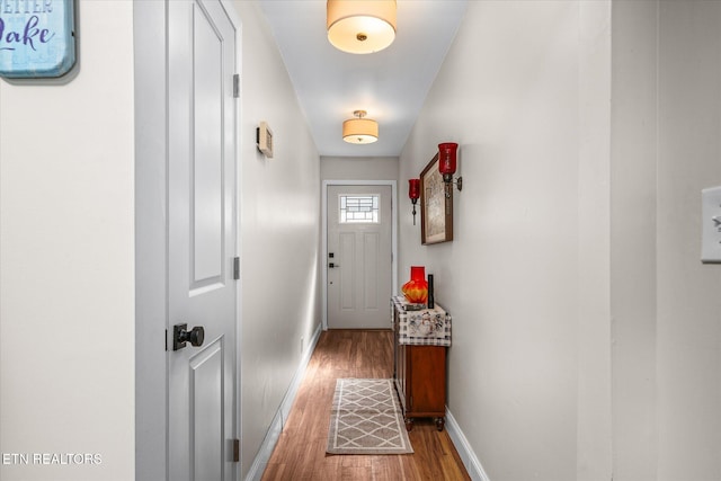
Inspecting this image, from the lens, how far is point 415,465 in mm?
2188

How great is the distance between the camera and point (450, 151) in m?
2.31

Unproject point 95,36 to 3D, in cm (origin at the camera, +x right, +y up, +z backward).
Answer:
(-60, 46, -93)

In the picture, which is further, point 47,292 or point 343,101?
point 343,101

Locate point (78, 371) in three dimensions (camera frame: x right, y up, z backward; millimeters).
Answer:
(-643, -298, -939)

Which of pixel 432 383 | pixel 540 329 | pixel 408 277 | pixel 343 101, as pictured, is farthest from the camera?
pixel 408 277

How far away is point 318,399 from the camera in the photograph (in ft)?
10.3

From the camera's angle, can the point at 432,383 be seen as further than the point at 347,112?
No

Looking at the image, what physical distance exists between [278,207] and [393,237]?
10.6 ft

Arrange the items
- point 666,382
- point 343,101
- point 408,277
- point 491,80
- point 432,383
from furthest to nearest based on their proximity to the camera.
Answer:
point 408,277 → point 343,101 → point 432,383 → point 491,80 → point 666,382

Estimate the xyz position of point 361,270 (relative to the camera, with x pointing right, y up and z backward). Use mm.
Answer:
(8, -428, -5797)

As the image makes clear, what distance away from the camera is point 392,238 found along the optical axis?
579 centimetres

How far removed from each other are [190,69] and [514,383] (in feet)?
5.17

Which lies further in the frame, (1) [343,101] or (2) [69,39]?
(1) [343,101]

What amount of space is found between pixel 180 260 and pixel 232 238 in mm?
550

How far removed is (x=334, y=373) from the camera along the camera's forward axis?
3.79m

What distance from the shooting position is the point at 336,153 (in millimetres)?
5613

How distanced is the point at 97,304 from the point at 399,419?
7.48ft

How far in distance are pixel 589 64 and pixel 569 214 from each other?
1.31 feet

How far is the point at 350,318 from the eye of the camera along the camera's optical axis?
5.80m

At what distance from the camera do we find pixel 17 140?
93 centimetres

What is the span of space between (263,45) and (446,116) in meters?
1.24

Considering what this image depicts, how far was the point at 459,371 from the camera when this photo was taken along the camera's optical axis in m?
2.36
